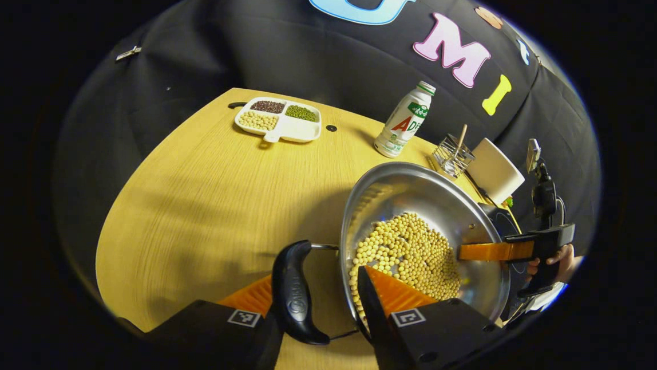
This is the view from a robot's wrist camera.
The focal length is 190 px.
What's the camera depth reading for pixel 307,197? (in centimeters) about 22.3 centimetres
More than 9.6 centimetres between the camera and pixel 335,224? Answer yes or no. yes
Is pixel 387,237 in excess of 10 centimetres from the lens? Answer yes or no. yes
